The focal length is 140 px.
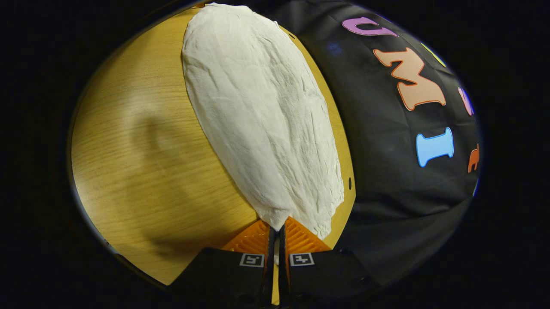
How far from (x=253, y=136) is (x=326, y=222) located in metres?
0.201

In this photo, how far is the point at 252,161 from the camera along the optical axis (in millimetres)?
126

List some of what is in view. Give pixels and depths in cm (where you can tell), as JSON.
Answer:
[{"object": "trousers", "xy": [262, 119], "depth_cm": 14.7}, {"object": "bench", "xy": [142, 172]}]

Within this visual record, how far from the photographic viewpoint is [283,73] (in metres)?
0.185

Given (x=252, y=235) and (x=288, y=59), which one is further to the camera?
(x=288, y=59)

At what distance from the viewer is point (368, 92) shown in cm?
48.5

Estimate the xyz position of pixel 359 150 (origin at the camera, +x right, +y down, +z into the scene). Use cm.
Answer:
(42.8, -4.2, 61.6)

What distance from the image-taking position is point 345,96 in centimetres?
57.9

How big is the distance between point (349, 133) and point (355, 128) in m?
0.043

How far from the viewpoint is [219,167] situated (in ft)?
0.374

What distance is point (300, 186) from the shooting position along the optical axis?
172 millimetres

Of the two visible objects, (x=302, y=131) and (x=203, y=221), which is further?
(x=302, y=131)

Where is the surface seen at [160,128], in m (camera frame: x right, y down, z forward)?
(-0.091, -0.026, 0.077)

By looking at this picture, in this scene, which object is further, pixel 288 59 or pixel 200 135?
pixel 288 59

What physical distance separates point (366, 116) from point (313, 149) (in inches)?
21.76

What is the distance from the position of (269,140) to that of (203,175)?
81mm

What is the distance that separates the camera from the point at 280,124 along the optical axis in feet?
0.551

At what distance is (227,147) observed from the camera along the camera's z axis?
0.384ft
